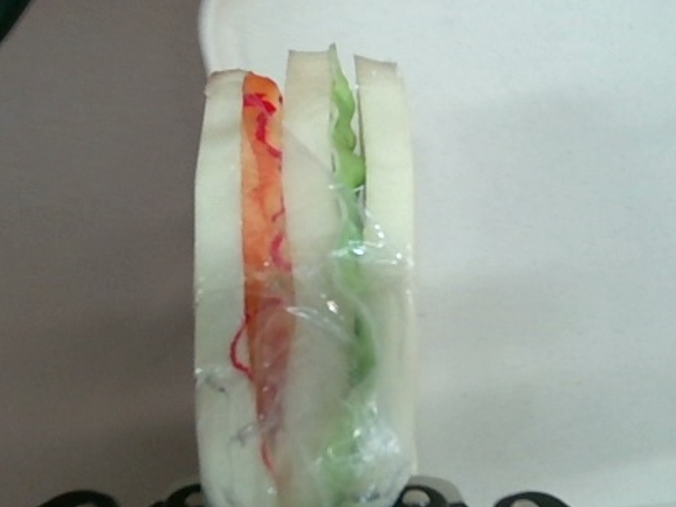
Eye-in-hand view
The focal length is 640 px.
Q: What distance separates pixel 261,359 from the camera? No need to be exact.
A: roughly 12 cm
Q: What depth does the camera see the sandwich near 308,334 at? No need to be exact.
A: roughly 12 cm
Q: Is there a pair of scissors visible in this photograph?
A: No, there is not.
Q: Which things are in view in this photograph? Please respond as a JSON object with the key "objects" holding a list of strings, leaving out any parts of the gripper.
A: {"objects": ["sandwich with orange and green fillings", "clear plastic film", "off-white surface", "grey-brown surface"]}
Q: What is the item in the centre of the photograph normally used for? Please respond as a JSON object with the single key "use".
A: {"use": "eating as a meal or snack"}
Q: Quick one: depth of pixel 66,17? No need to be exact.
A: roughly 27 cm
Q: Report the depth value at pixel 83,223. No need to be exact.
A: roughly 29 cm
